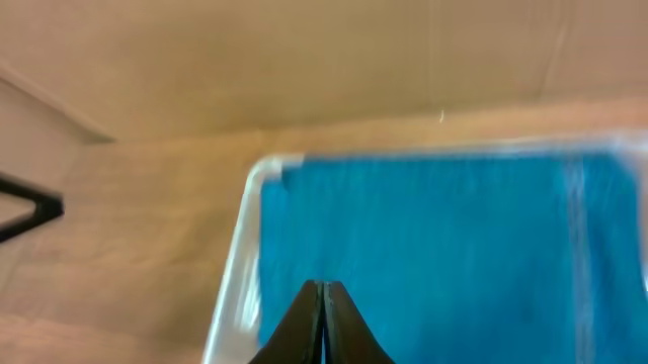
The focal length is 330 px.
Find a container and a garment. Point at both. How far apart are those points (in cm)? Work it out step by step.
Container: pixel (233, 345), depth: about 32.7 cm
Garment: pixel (453, 237), depth: about 29.0 cm
Difference across the image: about 23.5 cm
Depth difference = 32.7 - 29.0 = 3.7 cm
Distance = sqrt(difference across the image^2 + depth difference^2) = sqrt(23.5^2 + 3.7^2) = 23.8 cm
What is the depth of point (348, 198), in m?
0.330
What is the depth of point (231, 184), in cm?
57.8
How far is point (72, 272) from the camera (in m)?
0.605
